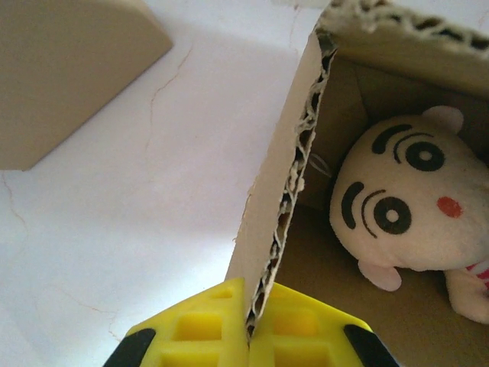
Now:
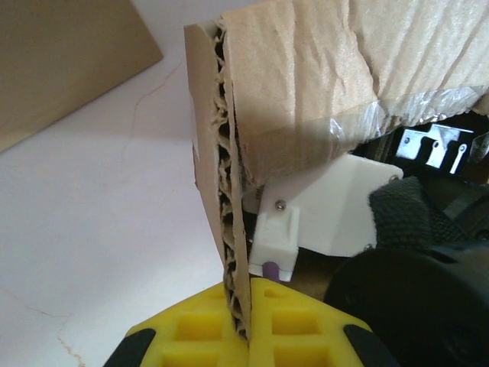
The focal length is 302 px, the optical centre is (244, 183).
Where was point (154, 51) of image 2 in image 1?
[163, 41]
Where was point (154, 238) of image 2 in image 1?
[185, 235]
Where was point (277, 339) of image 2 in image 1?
on the gripper
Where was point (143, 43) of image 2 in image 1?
[147, 35]
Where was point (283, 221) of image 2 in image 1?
moved
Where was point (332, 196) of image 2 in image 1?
moved
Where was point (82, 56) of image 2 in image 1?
[86, 60]
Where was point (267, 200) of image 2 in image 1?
moved
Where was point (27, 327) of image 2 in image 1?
[83, 321]
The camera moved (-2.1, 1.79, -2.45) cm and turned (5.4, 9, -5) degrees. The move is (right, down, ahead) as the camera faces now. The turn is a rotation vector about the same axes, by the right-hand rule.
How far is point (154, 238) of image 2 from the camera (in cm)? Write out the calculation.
Match in image 1: (185, 235)
Lens distortion: small
With the camera's turn undone = (185, 235) rotated by (-5.4, -9, 5) degrees = (126, 260)
Disparity in x = 126 - 154 = -28 px
Pixels from centre = 126 - 244 = -118 px
Depth = (focal length × move right - pixels from centre × move ahead) / disparity = (302 × (-2.1) - (-118) × (-2.45)) / (-28) = (-634.2 - 289.1) / (-28) = -923.3 / (-28) = 33.0 cm
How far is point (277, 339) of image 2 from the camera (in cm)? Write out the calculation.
Match in image 1: it moves with the camera, so can't triangulate
Depth ≈ 6.0 cm
